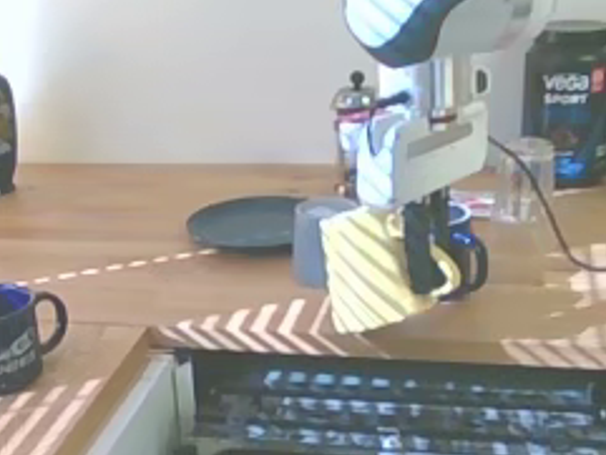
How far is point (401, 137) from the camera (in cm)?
88.1
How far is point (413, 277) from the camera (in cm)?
98.1
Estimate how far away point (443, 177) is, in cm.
95.0
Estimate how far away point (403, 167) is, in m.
0.89
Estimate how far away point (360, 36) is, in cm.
78.4
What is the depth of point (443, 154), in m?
0.94
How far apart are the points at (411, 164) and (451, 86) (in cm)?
7.7
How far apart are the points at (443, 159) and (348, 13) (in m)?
0.21
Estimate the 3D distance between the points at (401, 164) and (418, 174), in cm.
3.4
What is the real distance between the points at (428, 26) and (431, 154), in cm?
19.6
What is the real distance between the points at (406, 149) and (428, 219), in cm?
8.8
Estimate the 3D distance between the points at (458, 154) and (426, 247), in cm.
9.8
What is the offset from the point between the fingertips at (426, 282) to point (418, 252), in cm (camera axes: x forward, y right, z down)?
-2.4, -1.2, -2.9
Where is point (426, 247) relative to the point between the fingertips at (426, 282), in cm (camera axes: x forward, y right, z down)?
-3.2, -0.7, -3.3
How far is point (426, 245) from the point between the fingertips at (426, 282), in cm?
4.9
